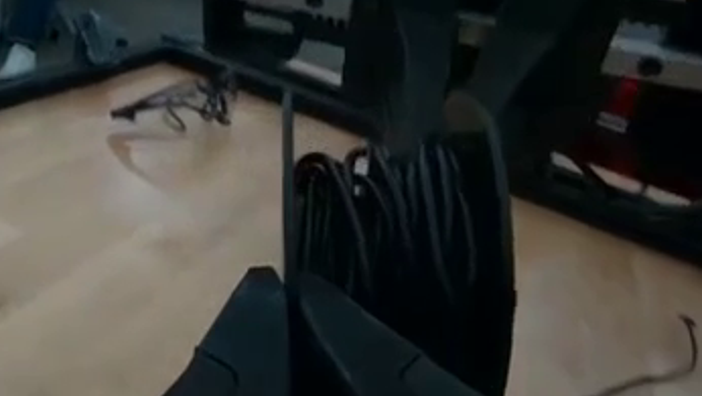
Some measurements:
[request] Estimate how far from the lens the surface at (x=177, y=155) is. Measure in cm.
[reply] Maybe 49.0 cm.
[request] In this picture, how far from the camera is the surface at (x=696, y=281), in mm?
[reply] Depth: 568 mm.
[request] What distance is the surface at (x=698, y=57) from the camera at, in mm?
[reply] It's roughly 203 mm from the lens.
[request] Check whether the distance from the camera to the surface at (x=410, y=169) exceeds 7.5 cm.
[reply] Yes
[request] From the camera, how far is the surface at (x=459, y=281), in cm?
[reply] The camera is 12.5 cm from the surface at (x=459, y=281).
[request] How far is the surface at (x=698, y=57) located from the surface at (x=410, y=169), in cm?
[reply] 11.5 cm or so.
